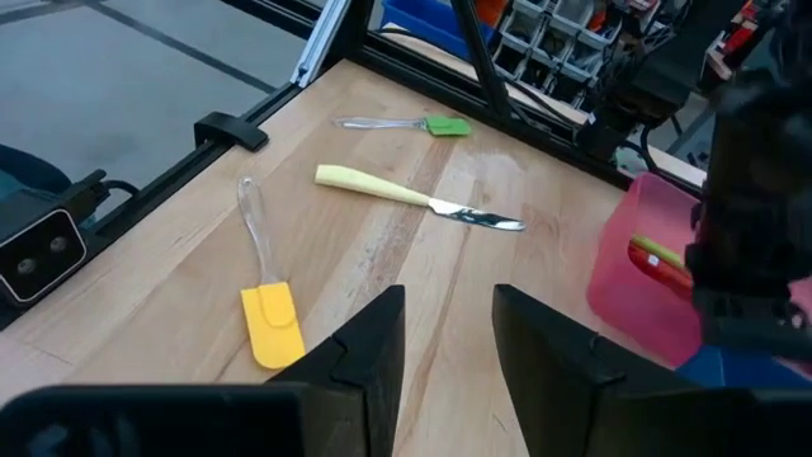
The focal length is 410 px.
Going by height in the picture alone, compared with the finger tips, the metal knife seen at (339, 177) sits higher.
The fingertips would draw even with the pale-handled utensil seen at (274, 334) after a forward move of 12.4 cm.
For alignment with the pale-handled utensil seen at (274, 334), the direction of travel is left.
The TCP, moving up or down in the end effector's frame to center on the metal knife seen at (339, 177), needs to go 3.0 cm down.
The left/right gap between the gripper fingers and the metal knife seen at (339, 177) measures 7.2 cm to the left.
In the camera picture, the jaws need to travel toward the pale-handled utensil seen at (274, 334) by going down.
